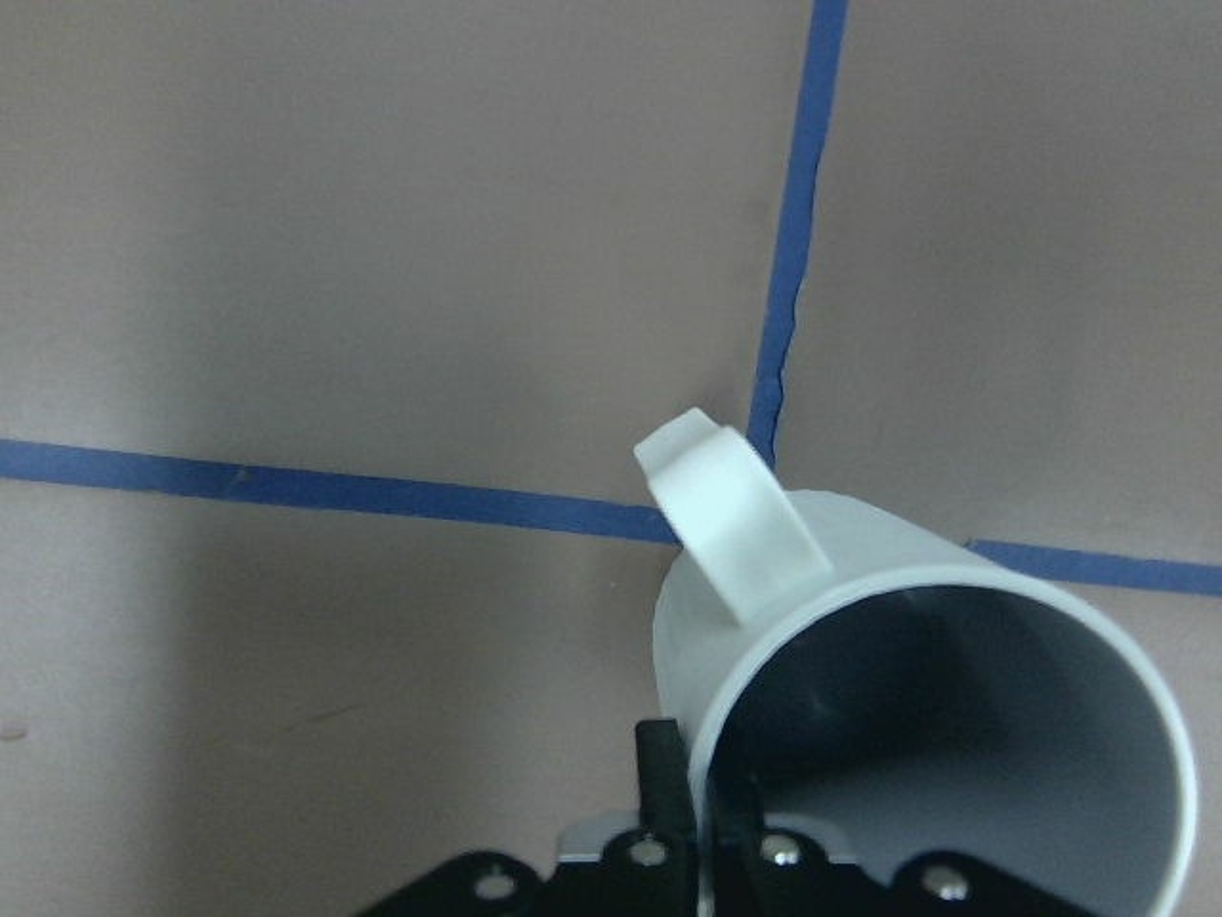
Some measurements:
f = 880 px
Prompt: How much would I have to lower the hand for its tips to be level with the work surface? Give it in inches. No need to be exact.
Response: 4

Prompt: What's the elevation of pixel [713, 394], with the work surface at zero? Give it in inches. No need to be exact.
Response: 0

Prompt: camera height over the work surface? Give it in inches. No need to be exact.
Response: 9

